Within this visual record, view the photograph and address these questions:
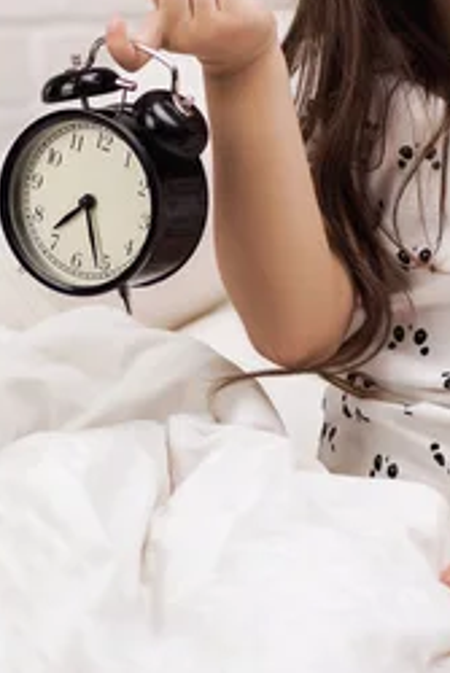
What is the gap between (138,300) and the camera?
2032 mm

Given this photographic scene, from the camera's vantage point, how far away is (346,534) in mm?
1081

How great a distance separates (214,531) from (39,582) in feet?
0.32

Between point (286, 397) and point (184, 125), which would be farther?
point (286, 397)

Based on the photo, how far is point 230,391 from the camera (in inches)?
54.6

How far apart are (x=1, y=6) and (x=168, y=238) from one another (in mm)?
1481

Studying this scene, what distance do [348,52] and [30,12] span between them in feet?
4.13

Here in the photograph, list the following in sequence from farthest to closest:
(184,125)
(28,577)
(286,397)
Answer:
(286,397) > (184,125) > (28,577)

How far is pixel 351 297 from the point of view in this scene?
1.45 m

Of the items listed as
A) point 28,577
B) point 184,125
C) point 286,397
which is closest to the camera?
point 28,577

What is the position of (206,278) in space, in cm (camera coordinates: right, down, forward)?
(-2, -5, 203)

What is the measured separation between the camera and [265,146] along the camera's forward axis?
53.1 inches

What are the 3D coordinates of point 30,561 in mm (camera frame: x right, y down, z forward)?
(-96, 112, 1088)

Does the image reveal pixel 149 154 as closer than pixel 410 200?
Yes

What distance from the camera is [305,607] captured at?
1000 millimetres

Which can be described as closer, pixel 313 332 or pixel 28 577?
pixel 28 577

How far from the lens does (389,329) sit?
147 cm

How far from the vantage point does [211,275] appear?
204 cm

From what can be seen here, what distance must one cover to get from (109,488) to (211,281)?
88 cm

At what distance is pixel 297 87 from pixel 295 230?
186 millimetres

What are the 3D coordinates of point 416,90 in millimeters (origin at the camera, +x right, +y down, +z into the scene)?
(130, -168, 1475)

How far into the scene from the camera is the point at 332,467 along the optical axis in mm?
1530

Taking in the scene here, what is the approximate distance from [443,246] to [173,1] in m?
0.29
